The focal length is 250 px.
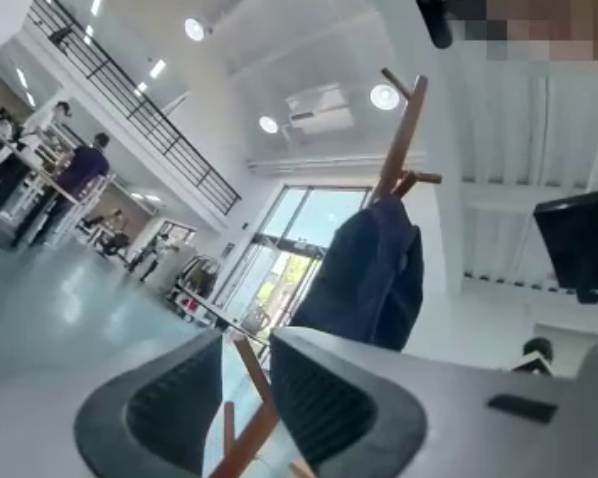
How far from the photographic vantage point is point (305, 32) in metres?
4.376

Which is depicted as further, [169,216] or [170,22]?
[169,216]

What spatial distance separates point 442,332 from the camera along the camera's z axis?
12.417 feet

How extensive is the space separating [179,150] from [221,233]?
250.3cm

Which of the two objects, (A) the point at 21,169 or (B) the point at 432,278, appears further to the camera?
(B) the point at 432,278

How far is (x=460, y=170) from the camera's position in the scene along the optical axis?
221.2 centimetres

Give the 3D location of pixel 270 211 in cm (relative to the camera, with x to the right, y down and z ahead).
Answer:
(-74.8, -73.2, 672.7)

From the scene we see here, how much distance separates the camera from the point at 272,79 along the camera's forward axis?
18.202ft

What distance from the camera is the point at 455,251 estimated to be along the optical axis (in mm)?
2980

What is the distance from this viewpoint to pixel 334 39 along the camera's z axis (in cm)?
427.4

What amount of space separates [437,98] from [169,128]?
601.7 cm

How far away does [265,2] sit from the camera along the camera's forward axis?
3979mm

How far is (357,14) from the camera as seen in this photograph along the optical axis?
12.081ft

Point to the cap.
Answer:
[369, 273]

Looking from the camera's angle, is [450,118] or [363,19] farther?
[363,19]

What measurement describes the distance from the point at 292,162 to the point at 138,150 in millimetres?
3916

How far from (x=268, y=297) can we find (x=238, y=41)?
20.078 feet

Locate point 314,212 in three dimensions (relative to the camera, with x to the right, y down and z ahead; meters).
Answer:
(0.385, -0.639, 6.366)
